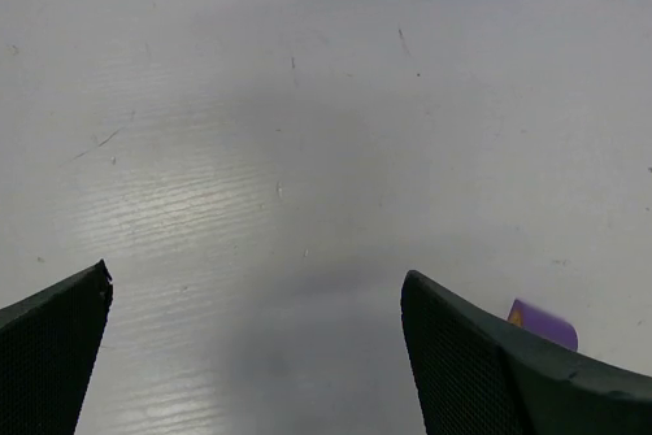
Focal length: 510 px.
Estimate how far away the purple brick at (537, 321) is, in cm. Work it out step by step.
True span ≈ 4.1 cm
Opposite edges: (511, 309), (577, 339)
Span in pixels = √((577 − 511)² + (339 − 309)²) = 72 px
Distance = focal length × true span ÷ span in pixels = 510 × 4.1 ÷ 72 = 29.0 cm
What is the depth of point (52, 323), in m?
0.112
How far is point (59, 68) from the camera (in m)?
0.278
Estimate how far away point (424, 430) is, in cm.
27.4
